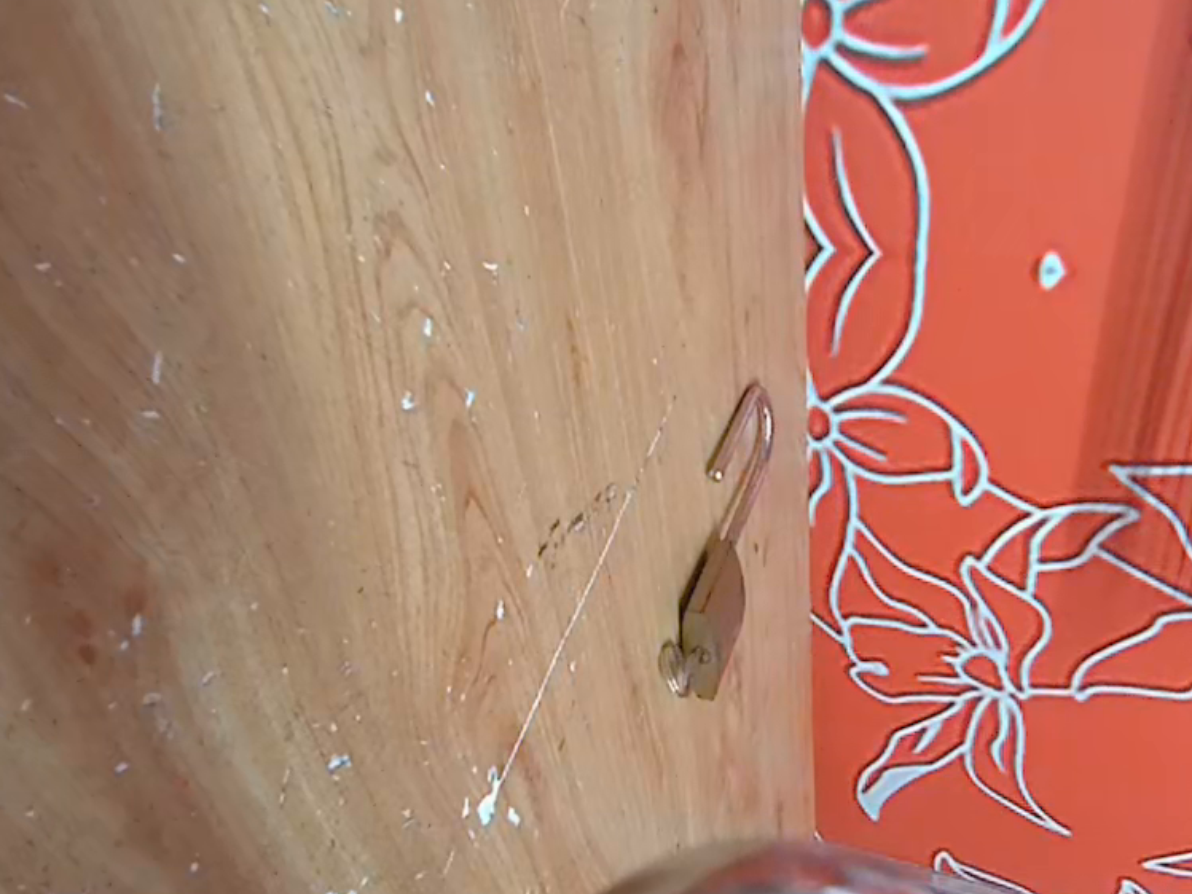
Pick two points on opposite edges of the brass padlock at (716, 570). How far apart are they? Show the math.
Physical size ≈ 15.4 cm
Edge pixels: (686, 695), (762, 388)
Apparent size = √((762 - 686)² + (695 - 388)²) = 316 px
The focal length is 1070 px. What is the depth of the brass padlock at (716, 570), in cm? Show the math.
Distance = focal length · physical size / apparent size = 1070 · 15.4 / 316 = 52.1 cm
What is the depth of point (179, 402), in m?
0.190
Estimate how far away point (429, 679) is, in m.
0.286
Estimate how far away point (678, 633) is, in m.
0.486
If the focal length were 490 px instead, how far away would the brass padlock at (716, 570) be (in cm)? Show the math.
Distance = focal length · physical size / apparent size = 490 · 15.4 / 316 = 23.9 cm
